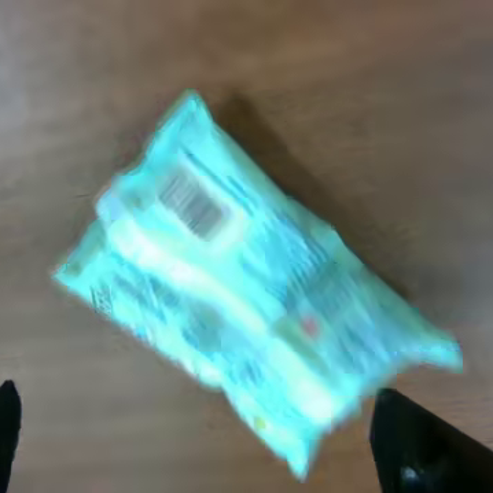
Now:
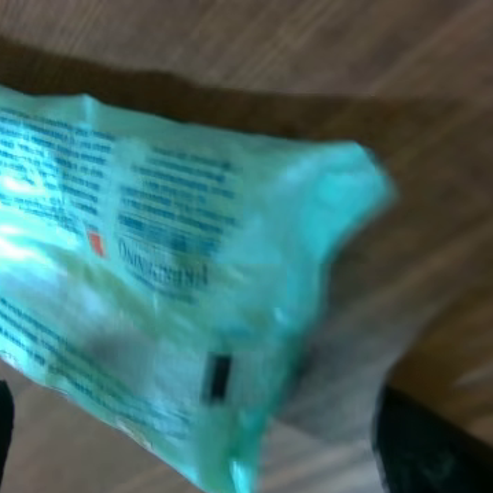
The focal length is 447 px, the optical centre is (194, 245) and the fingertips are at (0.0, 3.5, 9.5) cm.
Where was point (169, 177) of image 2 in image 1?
[382, 322]
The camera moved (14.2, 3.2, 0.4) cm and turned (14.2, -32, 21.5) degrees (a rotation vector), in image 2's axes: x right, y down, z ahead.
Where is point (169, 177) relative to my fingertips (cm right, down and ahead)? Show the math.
In image 1: (382, 322)
Lens distortion: small
With the camera's turn undone = (382, 322) rotated by (-14.2, 32, -21.5) degrees = (928, 331)
Shift in x = 928 - 169 = 759 px
Pixels from centre = 928 - 194 = 734 px
Depth = (focal length * move right - pixels from centre * move ahead) / shift = (447 * 14.2 - 734 * 0.4) / 759 = (6347.4 - 293.6) / 759 = 6053.8 / 759 = 8.0 cm
Right of the camera = (x - centre x) * depth / focal length = (169 - 194) * 8.0 / 447 = -0.4 cm
Down from the camera = (y - centre y) * depth / focal length = (177 - 245) * 8.0 / 447 = -1.2 cm
From the fingertips = (right, down, depth) - fingertips = (-0.4, -1.2, 8.0) - (0.0, 3.5, 9.5) = (-0.4, -4.7, -1.5) cm
Would the fingertips close on that exact spot? no
